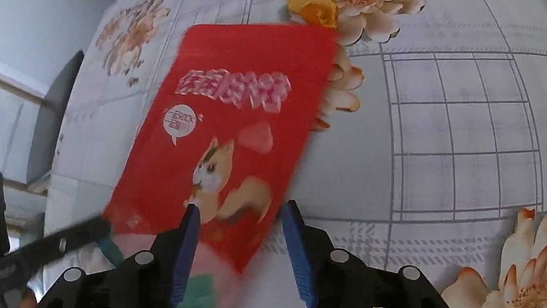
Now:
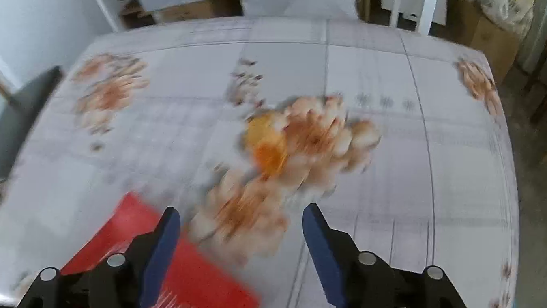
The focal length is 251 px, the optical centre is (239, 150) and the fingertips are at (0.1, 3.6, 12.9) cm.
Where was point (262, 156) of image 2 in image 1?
[311, 14]
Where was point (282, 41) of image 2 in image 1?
out of view
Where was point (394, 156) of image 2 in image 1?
out of view
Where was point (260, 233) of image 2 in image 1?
[336, 84]
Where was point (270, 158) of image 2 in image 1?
[320, 13]
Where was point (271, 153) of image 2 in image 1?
[320, 10]
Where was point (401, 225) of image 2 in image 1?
[480, 54]
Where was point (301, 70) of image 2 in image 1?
out of view
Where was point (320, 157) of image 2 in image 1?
[373, 6]
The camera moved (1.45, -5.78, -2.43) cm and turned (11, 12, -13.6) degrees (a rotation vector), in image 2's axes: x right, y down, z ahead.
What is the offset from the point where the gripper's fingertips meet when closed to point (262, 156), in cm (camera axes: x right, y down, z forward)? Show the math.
In image 1: (311, 14)
Lens distortion: too large to triangulate
Estimated depth ≈ 19.4 cm
Right of the camera = (x - centre x) · depth / focal length = (262 - 239) · 19.4 / 251 = 1.8 cm
Down from the camera = (y - centre y) · depth / focal length = (156 - 150) · 19.4 / 251 = 0.5 cm
From the fingertips = (right, down, depth) - fingertips = (1.8, 0.5, 19.4) - (0.1, 3.6, 12.9) = (1.7, -3.1, 6.5) cm
If I closed now, would that point be between the fingertips? no
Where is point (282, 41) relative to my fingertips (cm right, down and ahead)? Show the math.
In image 1: out of view, so can't triangulate
Estimated depth ≈ 28.7 cm
Right of the camera ≈ 5.4 cm
Down from the camera ≈ -13.5 cm
From the fingertips = (right, down, depth) - fingertips = (5.4, -13.5, 28.7) - (0.1, 3.6, 12.9) = (5.3, -17.1, 15.8) cm
If I closed now, would that point be between the fingertips? no
